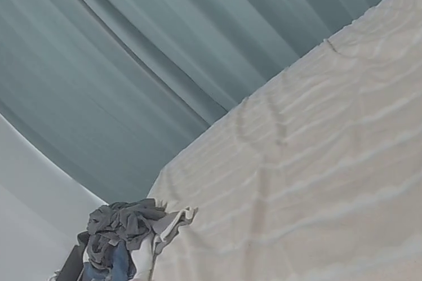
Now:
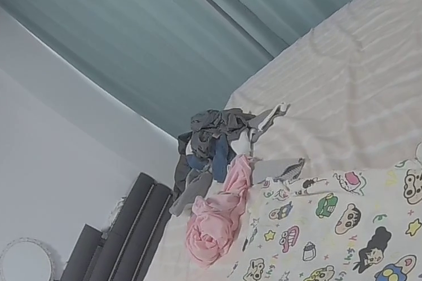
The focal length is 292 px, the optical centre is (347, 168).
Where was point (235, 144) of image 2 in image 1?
[136, 255]
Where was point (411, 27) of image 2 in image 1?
[348, 113]
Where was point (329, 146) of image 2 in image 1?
out of view
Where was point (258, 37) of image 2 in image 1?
[194, 105]
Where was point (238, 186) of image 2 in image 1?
out of view
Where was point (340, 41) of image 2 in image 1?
[264, 123]
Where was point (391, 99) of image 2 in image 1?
[305, 254]
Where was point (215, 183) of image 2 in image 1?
out of view
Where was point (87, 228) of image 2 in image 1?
out of view
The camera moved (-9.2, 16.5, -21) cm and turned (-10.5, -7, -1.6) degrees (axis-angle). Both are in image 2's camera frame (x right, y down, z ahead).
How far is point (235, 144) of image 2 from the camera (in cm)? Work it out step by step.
Match in image 1: (136, 255)
Lens distortion: too large to triangulate
Depth ~ 93.5 cm
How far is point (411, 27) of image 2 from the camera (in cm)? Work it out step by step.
Match in image 1: (348, 113)
Lens distortion: too large to triangulate
Depth ~ 65.0 cm
